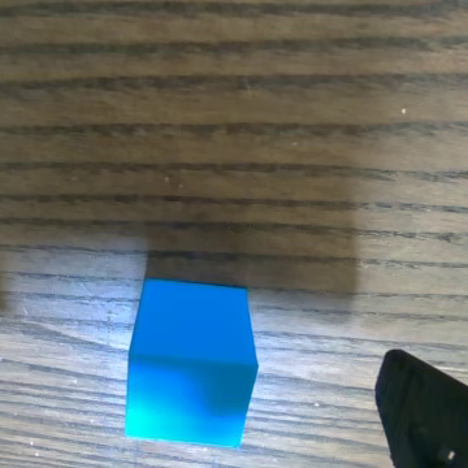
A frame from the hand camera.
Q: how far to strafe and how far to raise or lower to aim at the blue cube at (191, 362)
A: 0.1 in right, 0.5 in up
